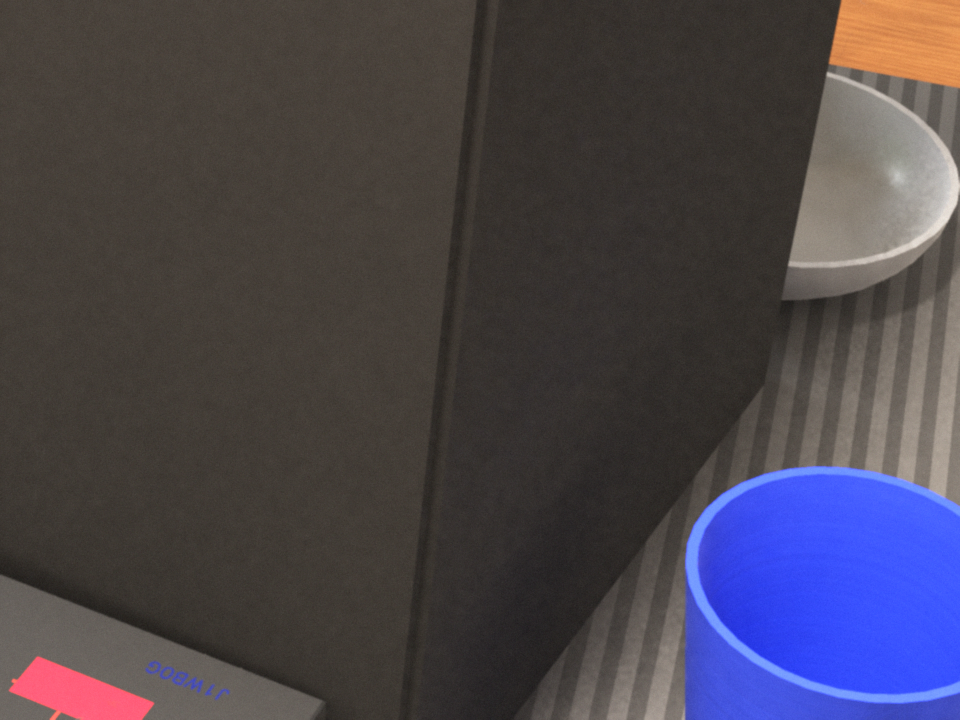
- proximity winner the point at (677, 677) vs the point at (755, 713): the point at (755, 713)
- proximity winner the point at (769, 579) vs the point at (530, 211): the point at (530, 211)
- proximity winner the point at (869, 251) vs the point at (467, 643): the point at (467, 643)
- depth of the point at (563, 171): 697 mm
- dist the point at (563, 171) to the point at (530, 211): 18 mm
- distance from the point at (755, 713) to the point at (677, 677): 127 mm
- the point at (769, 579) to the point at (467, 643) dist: 91 mm
